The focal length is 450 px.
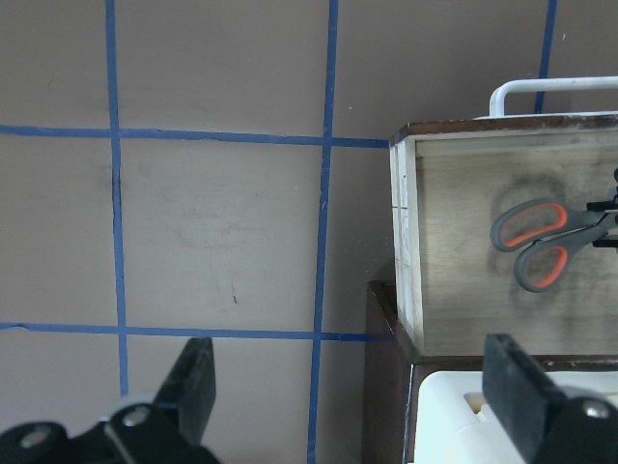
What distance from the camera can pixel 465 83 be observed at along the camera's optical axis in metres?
0.507

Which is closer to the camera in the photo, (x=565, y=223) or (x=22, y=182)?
(x=565, y=223)

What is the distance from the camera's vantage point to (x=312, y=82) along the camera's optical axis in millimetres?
503

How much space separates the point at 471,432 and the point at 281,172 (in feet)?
1.114

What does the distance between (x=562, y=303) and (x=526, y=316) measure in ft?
0.118

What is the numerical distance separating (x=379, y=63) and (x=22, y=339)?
537 mm

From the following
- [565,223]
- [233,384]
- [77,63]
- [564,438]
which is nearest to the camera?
[564,438]

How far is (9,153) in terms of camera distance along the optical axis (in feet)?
1.665

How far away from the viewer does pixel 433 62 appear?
0.502 metres

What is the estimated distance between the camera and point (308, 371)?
1.858ft

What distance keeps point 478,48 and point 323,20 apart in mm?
175

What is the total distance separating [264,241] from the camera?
0.534 metres

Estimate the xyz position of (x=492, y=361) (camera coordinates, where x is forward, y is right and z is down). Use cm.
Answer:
(13.5, 5.3, 3.9)

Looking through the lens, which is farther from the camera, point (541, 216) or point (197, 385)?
point (541, 216)

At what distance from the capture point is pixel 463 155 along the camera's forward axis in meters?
0.414

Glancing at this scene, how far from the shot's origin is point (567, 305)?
42.4 centimetres

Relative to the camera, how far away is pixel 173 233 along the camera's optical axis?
0.530m

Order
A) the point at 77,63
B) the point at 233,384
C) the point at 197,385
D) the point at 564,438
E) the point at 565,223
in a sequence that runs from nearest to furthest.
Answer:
the point at 564,438 → the point at 197,385 → the point at 565,223 → the point at 77,63 → the point at 233,384

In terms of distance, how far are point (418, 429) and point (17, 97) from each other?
0.528 m

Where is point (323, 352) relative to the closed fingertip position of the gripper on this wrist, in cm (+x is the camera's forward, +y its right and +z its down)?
(40.3, -0.2, 11.2)

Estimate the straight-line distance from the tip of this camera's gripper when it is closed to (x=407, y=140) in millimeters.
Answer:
234

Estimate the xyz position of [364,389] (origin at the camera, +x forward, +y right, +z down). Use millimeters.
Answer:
(563, 60, 197)

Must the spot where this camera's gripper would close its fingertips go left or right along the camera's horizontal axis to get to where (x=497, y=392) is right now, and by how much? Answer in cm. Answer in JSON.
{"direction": "right", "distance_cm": 4.1}

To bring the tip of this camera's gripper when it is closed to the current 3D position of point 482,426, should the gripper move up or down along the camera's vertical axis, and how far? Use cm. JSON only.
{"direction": "down", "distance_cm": 8.1}

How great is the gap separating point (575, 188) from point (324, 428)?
16.07 inches

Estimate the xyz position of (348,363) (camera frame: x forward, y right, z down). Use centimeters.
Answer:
(56.6, 3.9, 16.7)

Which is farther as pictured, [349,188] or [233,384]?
[233,384]
